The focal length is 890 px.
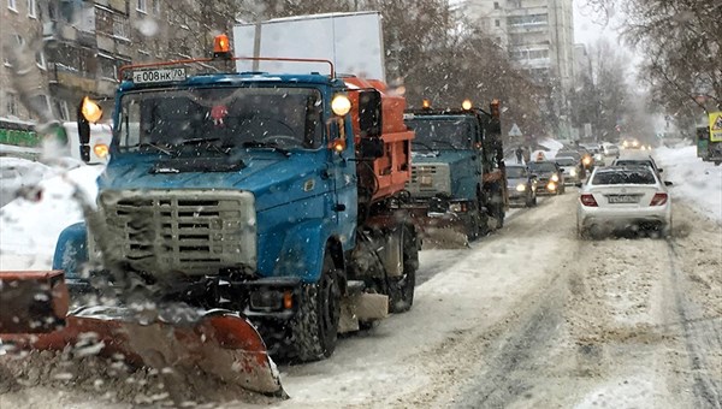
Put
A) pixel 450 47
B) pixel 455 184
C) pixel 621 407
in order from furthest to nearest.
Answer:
pixel 450 47, pixel 455 184, pixel 621 407

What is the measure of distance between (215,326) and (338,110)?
2.53 m

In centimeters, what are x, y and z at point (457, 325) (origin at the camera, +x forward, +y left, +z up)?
(920, -100, -125)

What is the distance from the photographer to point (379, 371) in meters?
7.14

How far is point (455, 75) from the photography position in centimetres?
3916

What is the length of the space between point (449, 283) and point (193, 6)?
19591mm

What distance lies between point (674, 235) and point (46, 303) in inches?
598

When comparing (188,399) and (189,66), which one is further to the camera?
(189,66)

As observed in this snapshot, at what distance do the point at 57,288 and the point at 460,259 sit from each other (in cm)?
1051

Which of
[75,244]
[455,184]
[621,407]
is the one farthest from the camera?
[455,184]

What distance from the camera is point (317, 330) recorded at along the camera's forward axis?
728 cm

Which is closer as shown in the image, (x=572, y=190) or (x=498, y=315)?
(x=498, y=315)

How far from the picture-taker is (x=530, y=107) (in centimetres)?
4831

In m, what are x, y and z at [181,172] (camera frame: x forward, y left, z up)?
(7.07, 1.43, 0.25)

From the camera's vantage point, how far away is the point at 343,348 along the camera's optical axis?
8156 mm

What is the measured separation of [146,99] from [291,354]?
269 centimetres

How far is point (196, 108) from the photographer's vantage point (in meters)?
7.85

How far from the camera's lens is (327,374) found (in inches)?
277

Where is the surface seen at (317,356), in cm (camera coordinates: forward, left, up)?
(737, 36, -126)

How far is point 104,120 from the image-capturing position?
8.23 meters

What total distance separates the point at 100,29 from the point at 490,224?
25.0 m

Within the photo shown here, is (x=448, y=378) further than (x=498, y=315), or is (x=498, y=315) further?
(x=498, y=315)

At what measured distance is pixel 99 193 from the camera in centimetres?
693
